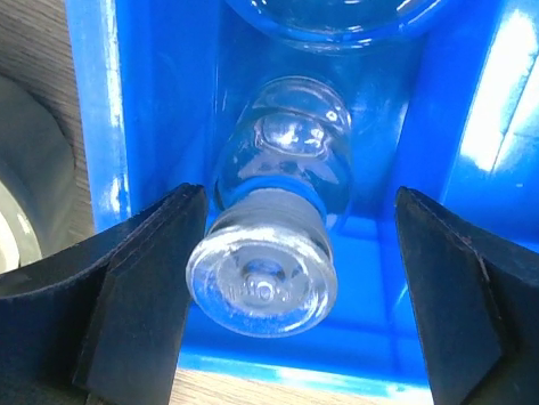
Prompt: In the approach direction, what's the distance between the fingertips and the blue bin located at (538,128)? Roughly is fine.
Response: roughly 4 centimetres

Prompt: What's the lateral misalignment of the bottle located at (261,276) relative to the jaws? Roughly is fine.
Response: left: 1 centimetre

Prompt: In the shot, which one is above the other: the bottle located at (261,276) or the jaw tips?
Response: the jaw tips

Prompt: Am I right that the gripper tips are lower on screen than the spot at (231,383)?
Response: no

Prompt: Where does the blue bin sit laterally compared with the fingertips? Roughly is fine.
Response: right: 10 centimetres

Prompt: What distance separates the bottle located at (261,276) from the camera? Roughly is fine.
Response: roughly 11 centimetres

